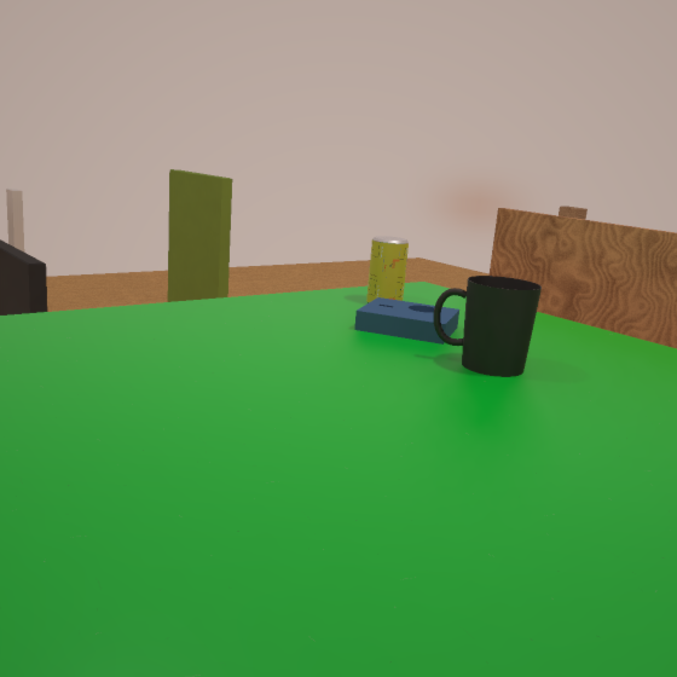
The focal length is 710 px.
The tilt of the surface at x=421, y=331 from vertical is 0°.
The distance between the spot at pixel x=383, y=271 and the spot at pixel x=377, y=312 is 0.181 m.
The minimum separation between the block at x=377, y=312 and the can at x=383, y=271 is 0.060 m.
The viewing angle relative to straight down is 75°.
